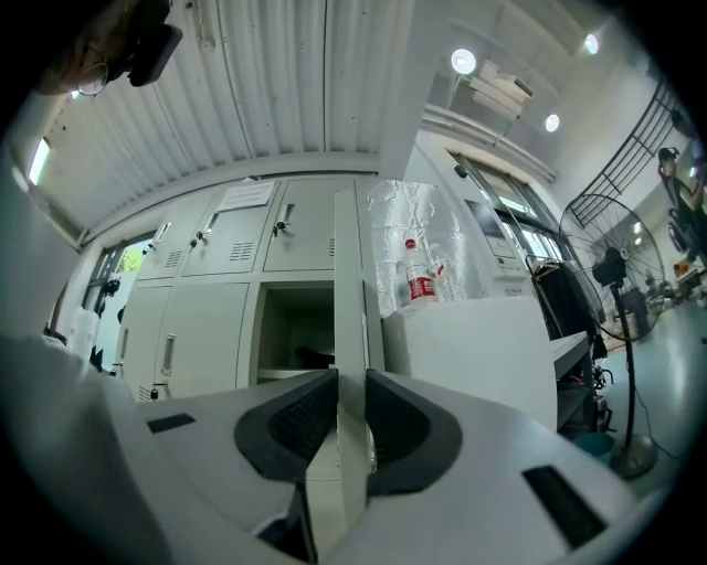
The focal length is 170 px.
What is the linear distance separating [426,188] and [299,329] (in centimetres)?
93.3

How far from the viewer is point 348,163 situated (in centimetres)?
133.6

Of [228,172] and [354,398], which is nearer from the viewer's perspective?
[354,398]

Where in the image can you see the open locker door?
(346,276)

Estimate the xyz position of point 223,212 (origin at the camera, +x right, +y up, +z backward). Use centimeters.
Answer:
(-47.1, 27.0, -48.9)

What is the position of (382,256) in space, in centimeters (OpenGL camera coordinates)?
(9.5, 9.8, -53.7)

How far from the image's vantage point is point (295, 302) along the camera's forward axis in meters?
0.54

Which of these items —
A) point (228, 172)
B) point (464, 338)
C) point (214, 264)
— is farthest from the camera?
point (228, 172)

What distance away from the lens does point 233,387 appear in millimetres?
284

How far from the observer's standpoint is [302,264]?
423mm

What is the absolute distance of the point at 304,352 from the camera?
0.60m

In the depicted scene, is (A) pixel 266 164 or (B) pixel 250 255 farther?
(A) pixel 266 164

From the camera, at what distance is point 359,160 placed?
1.32 metres

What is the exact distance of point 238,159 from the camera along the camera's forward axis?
122.7 centimetres

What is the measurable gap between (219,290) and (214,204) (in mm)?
408

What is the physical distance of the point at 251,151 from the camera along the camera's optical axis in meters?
1.18

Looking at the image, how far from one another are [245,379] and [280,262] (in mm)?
294

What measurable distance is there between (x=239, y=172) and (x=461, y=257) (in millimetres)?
1897
